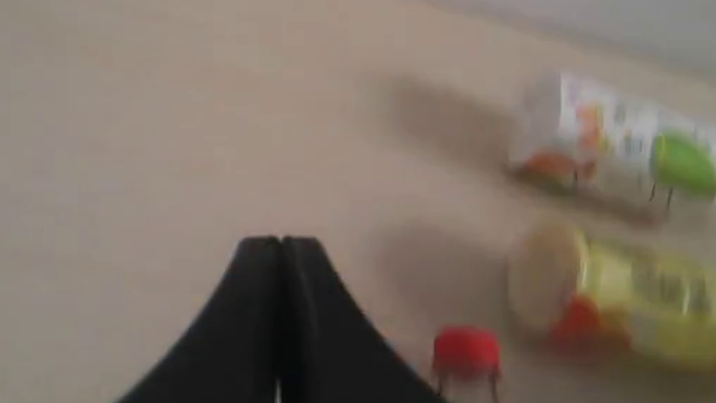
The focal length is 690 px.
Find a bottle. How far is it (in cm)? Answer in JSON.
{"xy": [587, 139], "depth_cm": 41.8}
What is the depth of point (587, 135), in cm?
41.7
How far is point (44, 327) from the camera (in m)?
0.329
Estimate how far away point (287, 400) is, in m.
0.101
